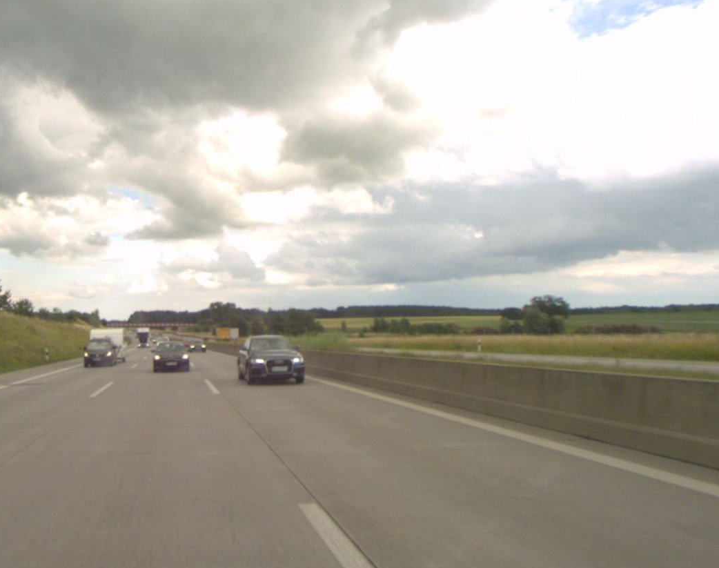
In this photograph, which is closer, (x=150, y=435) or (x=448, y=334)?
(x=150, y=435)

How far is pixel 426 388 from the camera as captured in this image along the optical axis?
15.1 meters

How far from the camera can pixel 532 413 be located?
1100 cm

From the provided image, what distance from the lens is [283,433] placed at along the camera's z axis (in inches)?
413

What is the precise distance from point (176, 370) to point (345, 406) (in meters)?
17.4

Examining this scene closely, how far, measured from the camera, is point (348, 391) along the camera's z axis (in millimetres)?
18226

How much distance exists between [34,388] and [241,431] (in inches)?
500

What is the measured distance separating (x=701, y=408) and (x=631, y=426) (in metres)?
1.06

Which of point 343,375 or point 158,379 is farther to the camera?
point 158,379

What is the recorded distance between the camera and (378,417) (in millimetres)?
12531

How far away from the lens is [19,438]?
942 centimetres

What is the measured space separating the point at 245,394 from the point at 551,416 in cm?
907

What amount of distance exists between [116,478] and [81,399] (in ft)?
34.2

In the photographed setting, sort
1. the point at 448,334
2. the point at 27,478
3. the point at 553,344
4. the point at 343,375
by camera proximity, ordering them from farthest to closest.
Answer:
the point at 448,334 → the point at 553,344 → the point at 343,375 → the point at 27,478

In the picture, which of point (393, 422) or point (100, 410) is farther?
point (100, 410)

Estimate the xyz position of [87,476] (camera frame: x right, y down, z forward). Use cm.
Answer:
(-327, 232, 690)

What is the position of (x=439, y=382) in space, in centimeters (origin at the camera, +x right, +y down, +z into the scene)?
(152, 215, 1444)

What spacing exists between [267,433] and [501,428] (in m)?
3.85

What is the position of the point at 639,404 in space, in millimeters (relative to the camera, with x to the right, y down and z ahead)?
(3194, 1512, 8863)

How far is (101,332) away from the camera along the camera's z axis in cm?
4059

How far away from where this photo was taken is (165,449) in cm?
878

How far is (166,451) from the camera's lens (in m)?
8.61

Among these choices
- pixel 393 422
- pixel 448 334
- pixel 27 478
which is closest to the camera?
pixel 27 478
